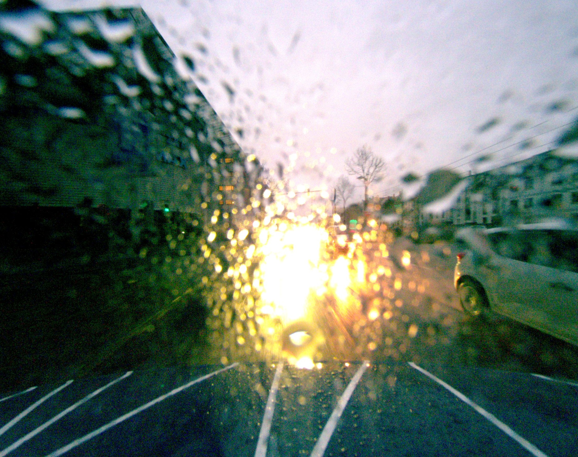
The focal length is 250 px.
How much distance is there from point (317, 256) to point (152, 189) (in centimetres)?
2432

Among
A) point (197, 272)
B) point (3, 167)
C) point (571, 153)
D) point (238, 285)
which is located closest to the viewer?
point (238, 285)

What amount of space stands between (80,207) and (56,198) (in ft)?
6.82

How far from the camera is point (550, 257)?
122 inches

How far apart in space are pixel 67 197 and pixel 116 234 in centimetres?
976

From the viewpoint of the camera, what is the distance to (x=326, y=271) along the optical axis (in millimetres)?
9662

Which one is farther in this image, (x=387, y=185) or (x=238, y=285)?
(x=387, y=185)

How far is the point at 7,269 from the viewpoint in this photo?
30.4ft

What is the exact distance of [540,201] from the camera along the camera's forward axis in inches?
1661

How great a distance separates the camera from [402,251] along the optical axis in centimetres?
1507

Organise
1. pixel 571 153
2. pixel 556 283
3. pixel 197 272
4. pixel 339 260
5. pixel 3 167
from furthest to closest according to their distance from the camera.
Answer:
pixel 571 153 → pixel 3 167 → pixel 339 260 → pixel 197 272 → pixel 556 283

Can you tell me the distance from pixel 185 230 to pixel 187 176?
9.57 metres

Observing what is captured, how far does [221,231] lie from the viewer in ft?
172

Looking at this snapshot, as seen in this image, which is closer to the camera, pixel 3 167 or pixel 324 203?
pixel 3 167

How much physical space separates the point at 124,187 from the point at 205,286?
25.9 metres

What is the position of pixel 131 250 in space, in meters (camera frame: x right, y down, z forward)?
(-12.17, 1.66, 19.07)

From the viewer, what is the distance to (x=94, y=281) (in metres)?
7.51

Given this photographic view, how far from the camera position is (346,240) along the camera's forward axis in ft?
51.3

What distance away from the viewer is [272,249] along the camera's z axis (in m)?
16.7

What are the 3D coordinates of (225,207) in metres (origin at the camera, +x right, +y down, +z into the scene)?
(-13.50, -4.25, 52.52)

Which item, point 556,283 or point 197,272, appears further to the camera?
point 197,272

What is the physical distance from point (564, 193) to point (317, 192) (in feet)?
124

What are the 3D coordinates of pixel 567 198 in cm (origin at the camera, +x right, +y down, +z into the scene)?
(4031, -427, 3810)
